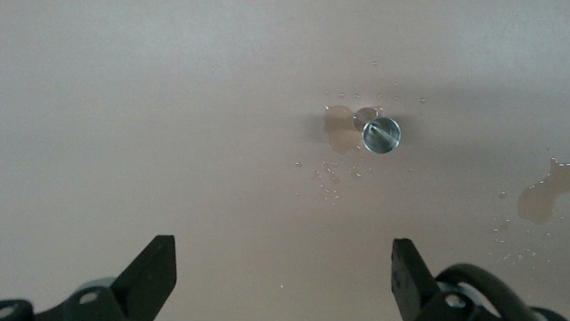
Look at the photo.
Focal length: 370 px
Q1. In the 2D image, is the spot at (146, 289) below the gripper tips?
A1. Yes.

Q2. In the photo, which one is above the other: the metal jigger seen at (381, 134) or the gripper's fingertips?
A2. The metal jigger seen at (381, 134) appears above the gripper's fingertips in the photo.

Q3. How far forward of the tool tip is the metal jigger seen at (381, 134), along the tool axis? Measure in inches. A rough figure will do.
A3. It's 12 in.

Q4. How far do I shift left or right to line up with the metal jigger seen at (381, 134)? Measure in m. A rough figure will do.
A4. Approximately 0.10 m to the right.

